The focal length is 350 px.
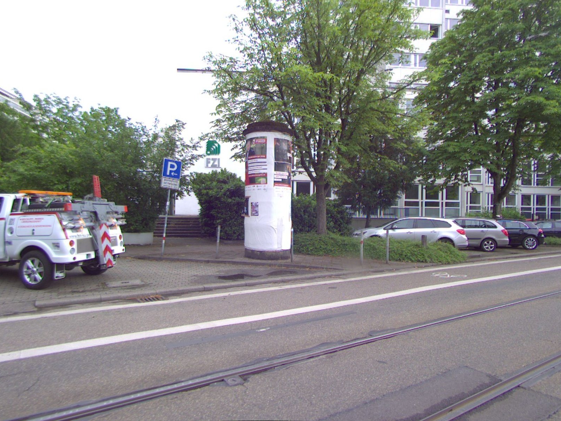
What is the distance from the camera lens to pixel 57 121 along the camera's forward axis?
36.6 meters

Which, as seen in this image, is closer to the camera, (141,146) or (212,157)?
(141,146)

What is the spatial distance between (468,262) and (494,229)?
226 inches

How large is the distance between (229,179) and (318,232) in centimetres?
572

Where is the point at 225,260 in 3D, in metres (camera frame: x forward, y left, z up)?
(10.34, 1.67, -1.44)

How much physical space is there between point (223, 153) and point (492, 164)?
1761 cm

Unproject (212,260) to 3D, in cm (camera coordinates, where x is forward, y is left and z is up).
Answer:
(1038, 208, -145)

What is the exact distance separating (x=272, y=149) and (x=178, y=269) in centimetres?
454

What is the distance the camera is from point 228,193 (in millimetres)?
16387

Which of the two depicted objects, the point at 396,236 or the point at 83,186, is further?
the point at 396,236

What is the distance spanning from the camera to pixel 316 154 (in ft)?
44.7

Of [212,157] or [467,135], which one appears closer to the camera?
[467,135]

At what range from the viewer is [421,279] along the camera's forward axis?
827 cm

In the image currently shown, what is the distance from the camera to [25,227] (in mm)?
6525

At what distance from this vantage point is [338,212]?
19621mm

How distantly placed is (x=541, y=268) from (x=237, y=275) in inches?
437

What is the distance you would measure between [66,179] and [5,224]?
18.5ft

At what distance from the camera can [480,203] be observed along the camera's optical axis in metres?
38.5

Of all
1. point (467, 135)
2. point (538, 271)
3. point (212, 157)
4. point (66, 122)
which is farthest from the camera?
point (66, 122)

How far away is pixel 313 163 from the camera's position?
13.5 meters

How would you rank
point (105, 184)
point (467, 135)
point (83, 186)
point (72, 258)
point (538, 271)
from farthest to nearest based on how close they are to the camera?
point (467, 135)
point (105, 184)
point (83, 186)
point (538, 271)
point (72, 258)

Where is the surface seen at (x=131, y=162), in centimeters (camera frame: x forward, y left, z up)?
(1218, 537, 167)

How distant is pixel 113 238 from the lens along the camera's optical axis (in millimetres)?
7613
